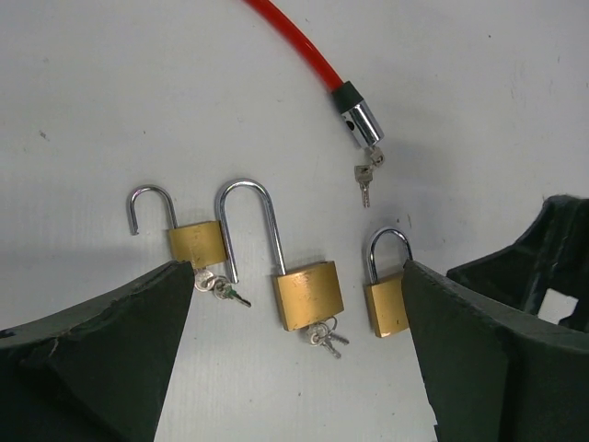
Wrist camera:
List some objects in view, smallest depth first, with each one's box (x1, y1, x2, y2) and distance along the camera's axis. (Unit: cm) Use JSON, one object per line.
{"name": "brass padlock", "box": [128, 185, 227, 271], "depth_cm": 25.8}
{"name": "small silver key", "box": [194, 269, 215, 293], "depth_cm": 26.8}
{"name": "small silver key", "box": [213, 276, 251, 308], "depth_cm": 27.5}
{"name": "brass padlock", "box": [215, 179, 344, 331], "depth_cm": 29.4}
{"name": "brass padlock", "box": [364, 227, 412, 338], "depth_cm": 33.5}
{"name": "small silver key", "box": [354, 165, 373, 208], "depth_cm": 34.4}
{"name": "small silver key", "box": [368, 145, 385, 168], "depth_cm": 34.9}

